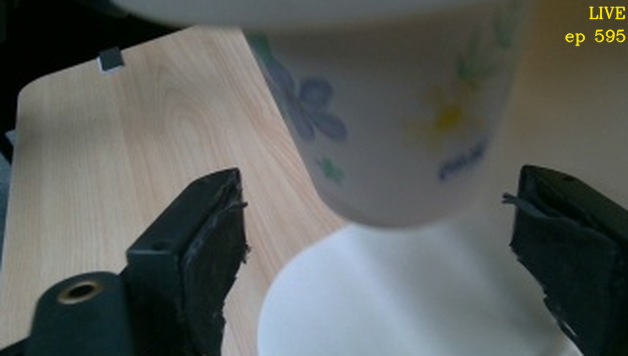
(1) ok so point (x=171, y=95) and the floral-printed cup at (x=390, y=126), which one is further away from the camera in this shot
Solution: Point (x=171, y=95), it's more distant.
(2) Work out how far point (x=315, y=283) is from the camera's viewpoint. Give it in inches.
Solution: 8.0in from the camera.
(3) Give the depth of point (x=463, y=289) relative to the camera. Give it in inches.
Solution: Roughly 7.3in from the viewpoint.
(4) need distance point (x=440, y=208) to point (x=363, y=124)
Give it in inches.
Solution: Looks like 1.5in.
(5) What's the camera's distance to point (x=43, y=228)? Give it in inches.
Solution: Around 11.1in.
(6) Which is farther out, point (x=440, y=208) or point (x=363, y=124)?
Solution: My answer is point (x=440, y=208).
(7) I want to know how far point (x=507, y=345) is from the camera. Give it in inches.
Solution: About 6.5in from the camera.
